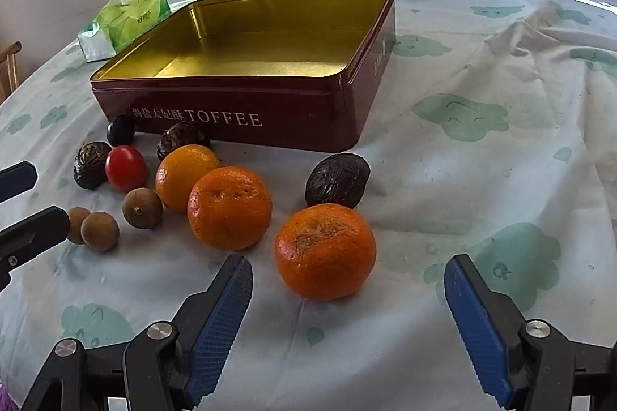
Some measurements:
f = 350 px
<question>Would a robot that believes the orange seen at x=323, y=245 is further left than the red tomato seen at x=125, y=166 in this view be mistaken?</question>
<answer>Yes</answer>
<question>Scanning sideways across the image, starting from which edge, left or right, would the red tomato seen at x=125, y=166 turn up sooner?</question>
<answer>Left</answer>
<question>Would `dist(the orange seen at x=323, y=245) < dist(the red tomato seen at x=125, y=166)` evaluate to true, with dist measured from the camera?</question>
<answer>Yes</answer>
